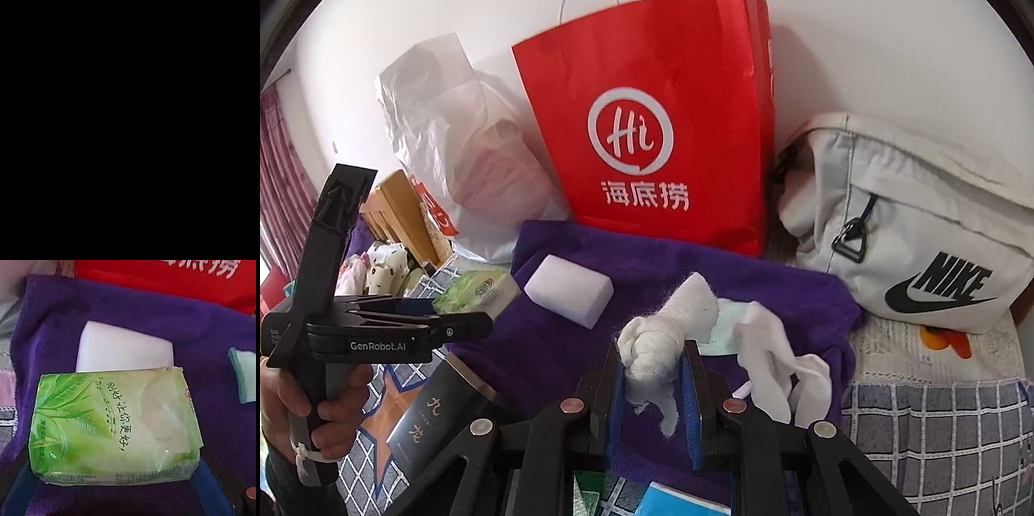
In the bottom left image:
Q1. Looking at the green plastic tissue pack at (116, 426), how wide is it? Use cm.
A1. 7.5 centimeters.

Q2. Measure the straight-line distance from the purple towel at (160, 325) to the green plastic tissue pack at (116, 426). Use cm.
A2. 17.2 centimeters.

